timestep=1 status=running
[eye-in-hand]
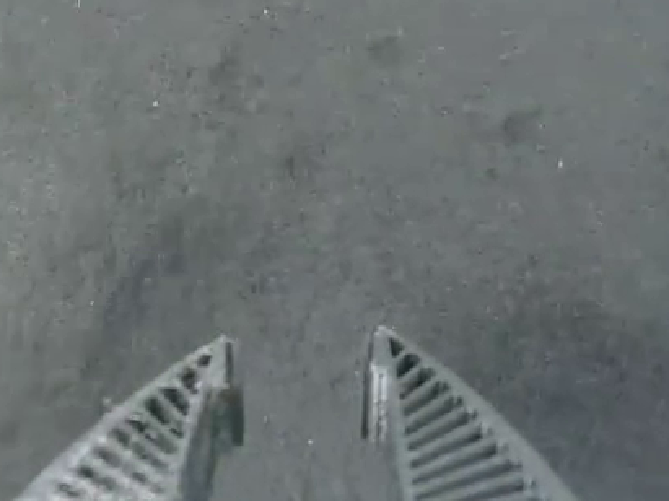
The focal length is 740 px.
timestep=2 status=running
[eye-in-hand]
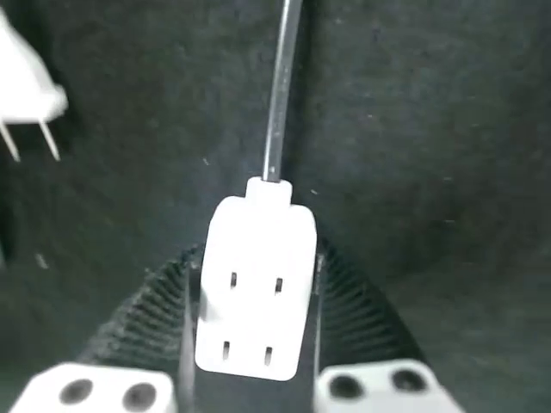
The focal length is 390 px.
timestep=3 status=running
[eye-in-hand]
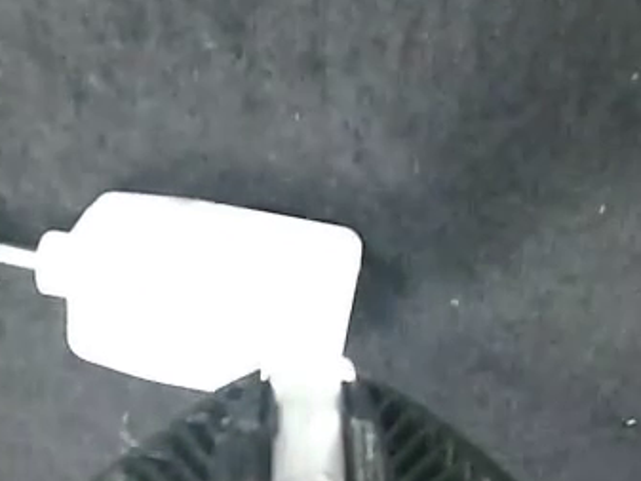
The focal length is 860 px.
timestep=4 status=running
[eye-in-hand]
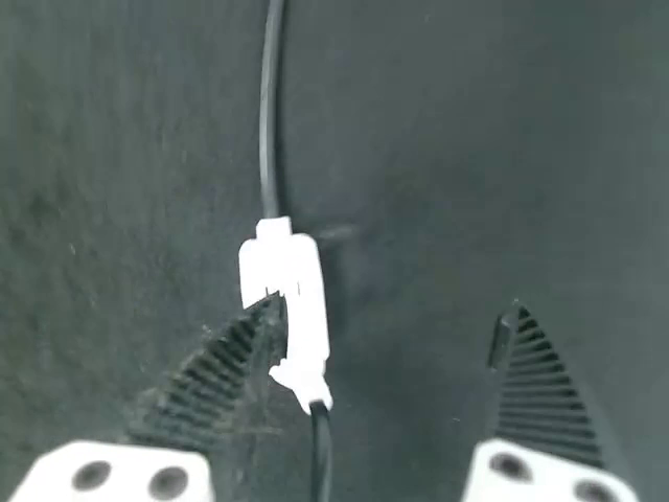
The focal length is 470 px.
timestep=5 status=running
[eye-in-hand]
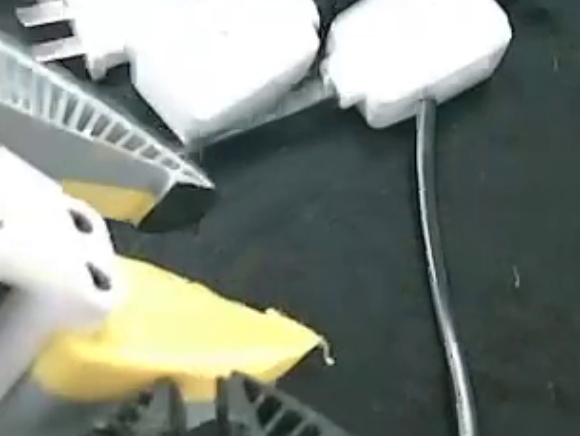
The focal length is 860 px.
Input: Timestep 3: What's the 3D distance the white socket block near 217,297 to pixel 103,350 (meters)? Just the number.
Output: 0.029
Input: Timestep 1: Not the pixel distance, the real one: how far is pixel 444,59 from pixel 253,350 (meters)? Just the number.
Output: 0.105
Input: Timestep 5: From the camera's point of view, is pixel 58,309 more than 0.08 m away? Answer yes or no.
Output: Yes.
